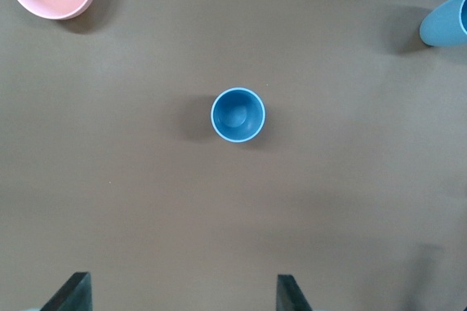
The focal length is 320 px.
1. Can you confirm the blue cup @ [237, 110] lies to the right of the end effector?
yes
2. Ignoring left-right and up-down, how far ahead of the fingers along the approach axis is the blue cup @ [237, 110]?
407 mm
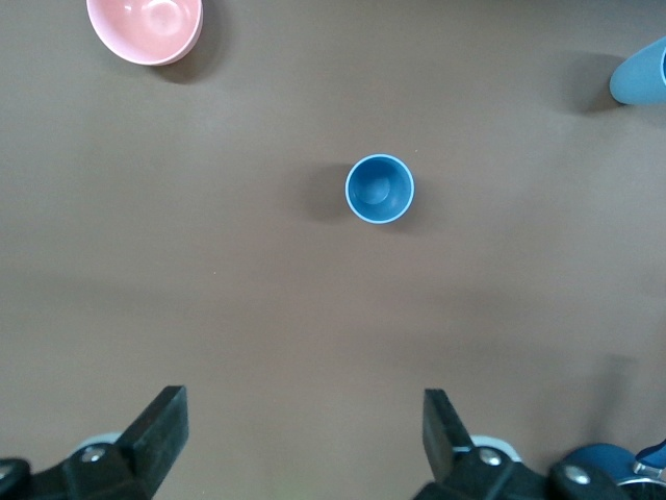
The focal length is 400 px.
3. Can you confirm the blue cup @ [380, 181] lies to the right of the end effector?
yes
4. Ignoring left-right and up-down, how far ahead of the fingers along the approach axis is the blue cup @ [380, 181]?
408 mm
